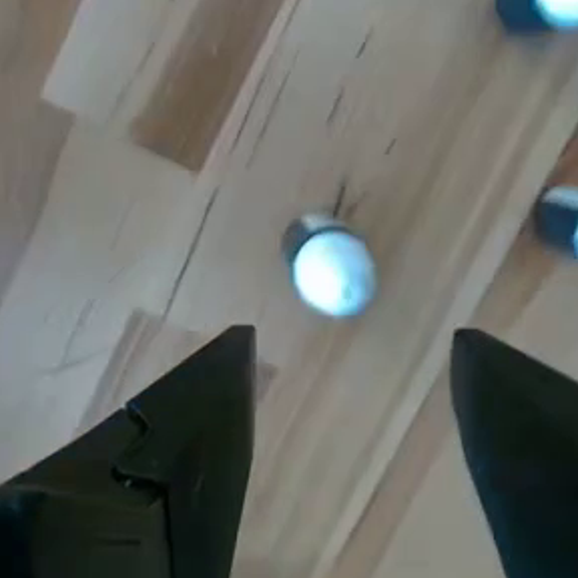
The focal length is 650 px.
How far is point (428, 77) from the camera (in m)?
0.176
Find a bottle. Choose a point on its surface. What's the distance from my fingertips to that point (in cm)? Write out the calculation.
Where the fingertips would meet: pixel (365, 362), depth ≈ 11.0 cm
Bottle: pixel (326, 251), depth ≈ 14.6 cm
Forward = object depth - fingertip depth = 14.6 - 11.0 = 3.6 cm
Right of the fingertips ≈ -0.5 cm
Down from the fingertips ≈ -1.8 cm
Straight-line distance = sqrt(forward^2 + right^2 + down^2) = sqrt(3.6^2 + (-0.5)^2 + (-1.8)^2) = 4.1 cm
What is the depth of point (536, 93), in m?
0.181
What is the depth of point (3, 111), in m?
0.162
